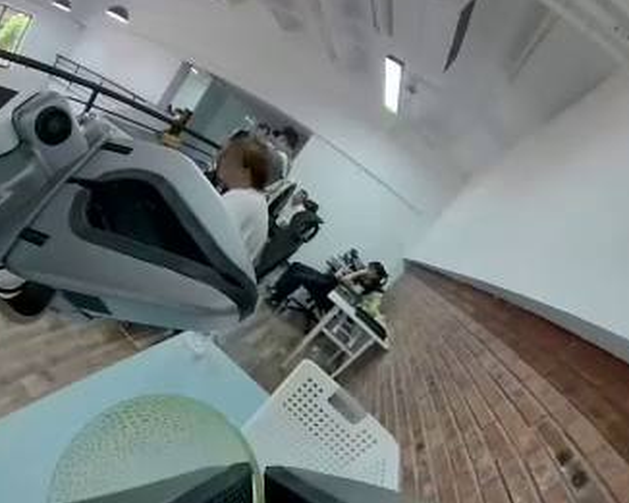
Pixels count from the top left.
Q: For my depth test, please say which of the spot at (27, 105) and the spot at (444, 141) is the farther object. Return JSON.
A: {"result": "spot at (444, 141)"}
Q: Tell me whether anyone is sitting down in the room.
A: Yes, a person in dark clothes is sitting in the background.
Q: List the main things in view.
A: Perforated white basket, round pale green mesh item, light blue tabletop, grey and white robot, people, white table, ceiling light
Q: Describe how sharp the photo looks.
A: Slightly soft and blurry, with wide-angle distortion.
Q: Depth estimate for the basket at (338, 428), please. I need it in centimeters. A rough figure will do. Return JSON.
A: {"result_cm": 51}
